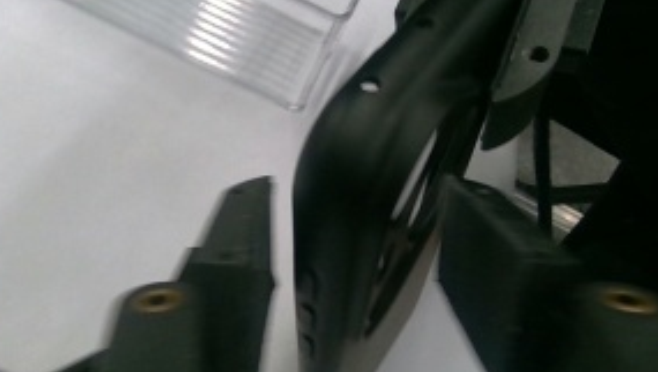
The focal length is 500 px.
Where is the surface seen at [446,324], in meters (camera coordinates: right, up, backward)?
(0.064, -0.075, -0.271)

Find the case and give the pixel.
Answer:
(361, 202)

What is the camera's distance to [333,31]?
15.21 inches

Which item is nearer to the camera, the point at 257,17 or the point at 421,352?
the point at 421,352

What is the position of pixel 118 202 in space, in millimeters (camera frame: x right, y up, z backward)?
(-103, -8, -242)

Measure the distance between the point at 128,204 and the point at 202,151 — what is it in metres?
0.054

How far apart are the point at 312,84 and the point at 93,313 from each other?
20.6cm

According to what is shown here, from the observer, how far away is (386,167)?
3.22 inches

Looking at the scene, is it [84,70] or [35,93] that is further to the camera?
[84,70]

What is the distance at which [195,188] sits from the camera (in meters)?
0.263

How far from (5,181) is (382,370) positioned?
200 mm

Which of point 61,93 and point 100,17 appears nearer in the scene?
point 61,93

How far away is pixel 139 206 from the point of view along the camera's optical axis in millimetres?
244

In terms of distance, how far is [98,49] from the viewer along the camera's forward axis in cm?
29.4

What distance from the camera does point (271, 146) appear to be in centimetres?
30.0

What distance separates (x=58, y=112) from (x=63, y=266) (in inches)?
3.58

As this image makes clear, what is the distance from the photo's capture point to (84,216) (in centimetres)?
23.1

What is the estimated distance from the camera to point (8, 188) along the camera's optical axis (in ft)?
0.738
